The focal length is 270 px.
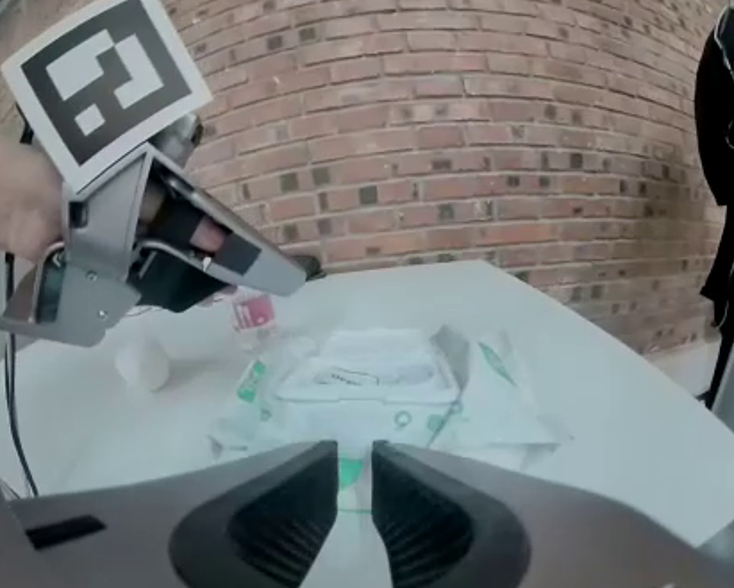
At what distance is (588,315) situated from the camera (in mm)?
672

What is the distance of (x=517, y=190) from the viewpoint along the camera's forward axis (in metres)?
0.58

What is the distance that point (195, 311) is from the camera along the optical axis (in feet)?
1.56

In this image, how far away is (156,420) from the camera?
177 millimetres

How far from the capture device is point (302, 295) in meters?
0.48

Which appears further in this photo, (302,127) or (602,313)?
(602,313)

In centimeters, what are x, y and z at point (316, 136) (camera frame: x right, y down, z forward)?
(-11.0, -35.7, 56.3)

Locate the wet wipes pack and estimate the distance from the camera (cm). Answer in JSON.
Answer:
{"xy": [365, 378], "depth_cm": 14.5}

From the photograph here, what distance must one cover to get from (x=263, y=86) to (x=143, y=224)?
24.76 inches

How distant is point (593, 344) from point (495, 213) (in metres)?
0.47

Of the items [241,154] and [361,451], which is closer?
[361,451]

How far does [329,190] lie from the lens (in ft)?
1.96

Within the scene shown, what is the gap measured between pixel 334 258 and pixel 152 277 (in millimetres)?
513

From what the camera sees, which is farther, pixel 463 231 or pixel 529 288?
pixel 463 231

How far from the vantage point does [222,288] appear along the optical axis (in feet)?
0.53

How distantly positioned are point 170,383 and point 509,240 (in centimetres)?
71.2

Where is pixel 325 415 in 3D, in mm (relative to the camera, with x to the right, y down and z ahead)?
(-19, 58, 119)

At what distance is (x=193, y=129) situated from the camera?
128 mm
